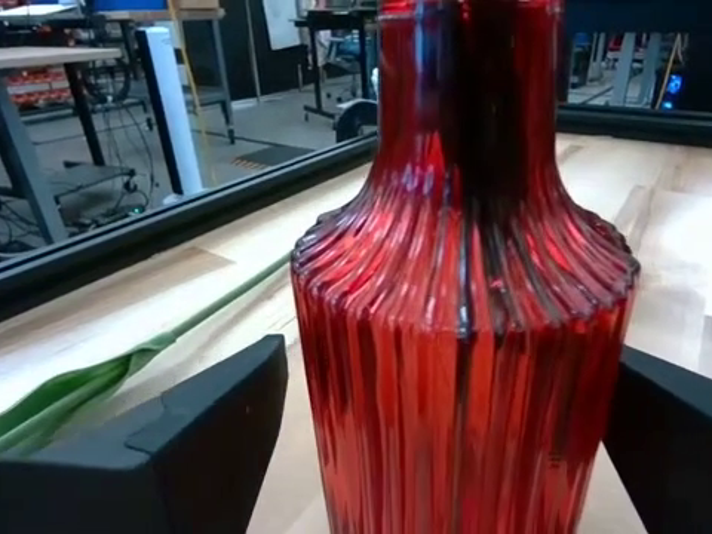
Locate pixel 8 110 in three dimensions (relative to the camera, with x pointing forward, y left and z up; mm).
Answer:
(1925, 1321, 596)

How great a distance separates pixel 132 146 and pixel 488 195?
3974 mm

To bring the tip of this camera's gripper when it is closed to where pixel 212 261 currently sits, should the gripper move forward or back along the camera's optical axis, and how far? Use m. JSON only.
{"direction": "forward", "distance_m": 0.170}

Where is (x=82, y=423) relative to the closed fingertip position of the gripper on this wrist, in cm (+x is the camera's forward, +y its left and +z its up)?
(6.1, 11.1, -3.3)

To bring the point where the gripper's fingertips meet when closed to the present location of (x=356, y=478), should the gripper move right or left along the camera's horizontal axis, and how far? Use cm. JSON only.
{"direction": "left", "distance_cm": 1.8}

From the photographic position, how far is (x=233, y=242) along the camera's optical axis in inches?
11.79

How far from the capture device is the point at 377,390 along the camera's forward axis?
0.067 m

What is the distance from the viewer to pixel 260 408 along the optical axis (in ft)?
0.297

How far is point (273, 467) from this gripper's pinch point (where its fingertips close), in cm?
7.2

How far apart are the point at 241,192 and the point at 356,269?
282mm

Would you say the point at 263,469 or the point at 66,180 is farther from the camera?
the point at 66,180

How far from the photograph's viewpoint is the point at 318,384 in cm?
7.8

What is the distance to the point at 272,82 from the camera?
4.473 metres

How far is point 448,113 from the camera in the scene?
6.2 centimetres

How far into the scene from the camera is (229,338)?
21.0 cm

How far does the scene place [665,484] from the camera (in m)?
0.075

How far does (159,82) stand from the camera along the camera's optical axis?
248.4 cm

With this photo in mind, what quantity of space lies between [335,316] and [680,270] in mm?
241

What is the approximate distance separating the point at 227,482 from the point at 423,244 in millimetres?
50

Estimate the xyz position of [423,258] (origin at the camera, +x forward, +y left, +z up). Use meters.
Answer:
(0.064, -0.009, 0.001)

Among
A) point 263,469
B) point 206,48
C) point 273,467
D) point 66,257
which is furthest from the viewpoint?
point 206,48

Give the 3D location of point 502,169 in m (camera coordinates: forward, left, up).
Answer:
(0.063, -0.020, 0.013)

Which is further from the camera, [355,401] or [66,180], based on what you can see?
[66,180]

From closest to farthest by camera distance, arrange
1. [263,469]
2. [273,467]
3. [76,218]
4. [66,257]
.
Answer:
1. [263,469]
2. [273,467]
3. [66,257]
4. [76,218]

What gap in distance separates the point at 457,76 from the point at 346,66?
16.930 feet

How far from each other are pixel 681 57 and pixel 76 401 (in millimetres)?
886

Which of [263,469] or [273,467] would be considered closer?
[263,469]
